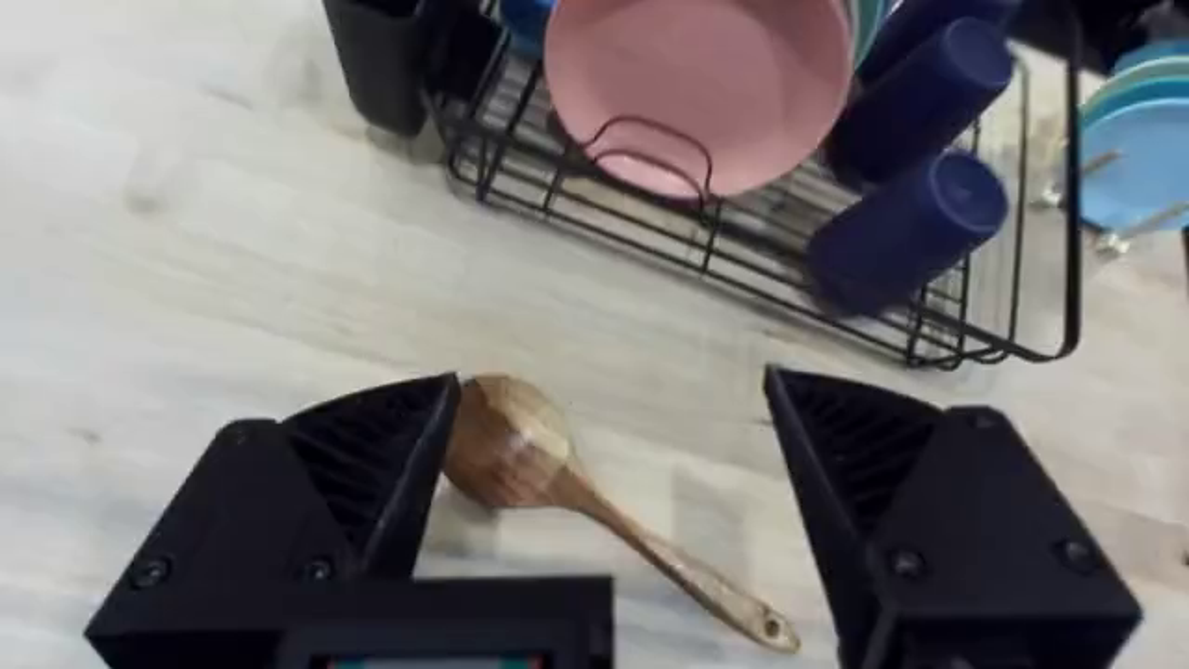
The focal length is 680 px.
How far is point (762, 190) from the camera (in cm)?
49.4
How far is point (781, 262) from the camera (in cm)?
47.6
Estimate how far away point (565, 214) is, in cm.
44.7
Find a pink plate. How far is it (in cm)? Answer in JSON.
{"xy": [699, 84], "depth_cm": 41.5}
